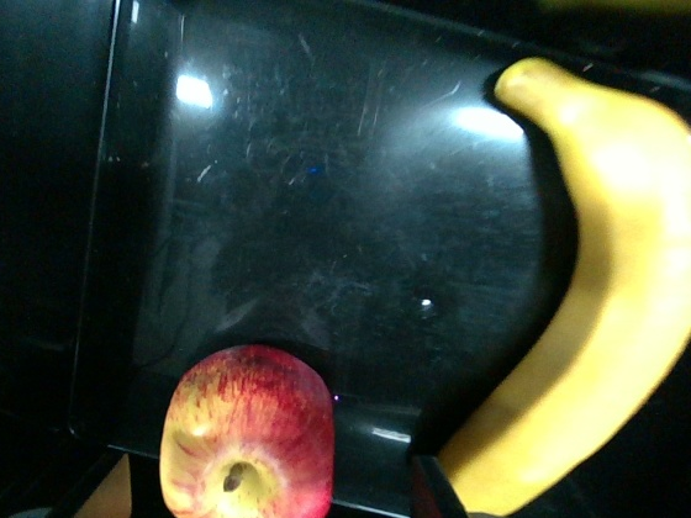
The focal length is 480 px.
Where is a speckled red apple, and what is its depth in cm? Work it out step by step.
Pixel: (249, 448)
Endpoints: (161, 448), (333, 448)
Size in pixels = 333 - 161 = 172 px
True size ~ 6.1 cm
Distance = focal length * true size / size in pixels = 480 * 6.1 / 172 = 17.0 cm
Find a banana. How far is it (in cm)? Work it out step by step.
Pixel: (605, 310)
Endpoints: (552, 484), (611, 91)
Size in pixels = sqrt((611 - 552)**2 + (484 - 91)**2) = 397 px
True size ~ 14.6 cm
Distance = focal length * true size / size in pixels = 480 * 14.6 / 397 = 17.7 cm
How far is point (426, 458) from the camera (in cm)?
14.6
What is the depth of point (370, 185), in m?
0.194
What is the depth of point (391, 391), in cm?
22.0
